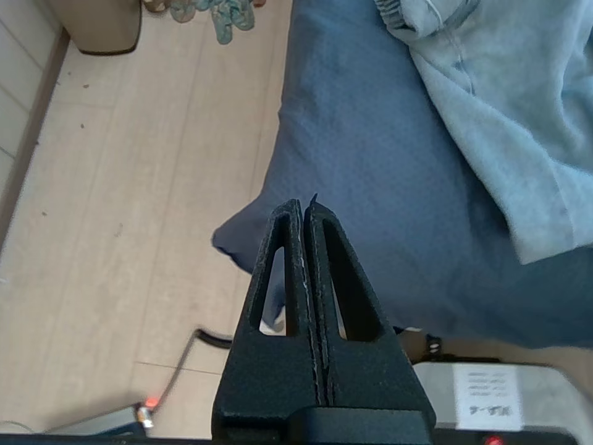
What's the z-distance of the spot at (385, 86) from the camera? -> 42.4 centimeters from the camera.
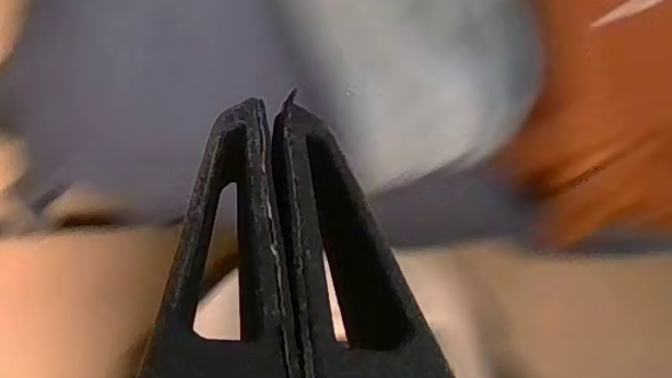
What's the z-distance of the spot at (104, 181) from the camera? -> 48.7 centimeters from the camera.
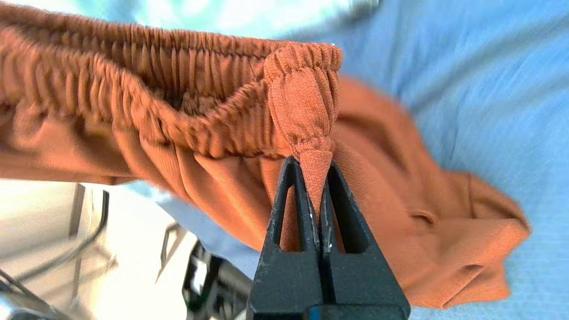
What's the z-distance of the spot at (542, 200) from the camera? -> 23.7 centimeters from the camera.
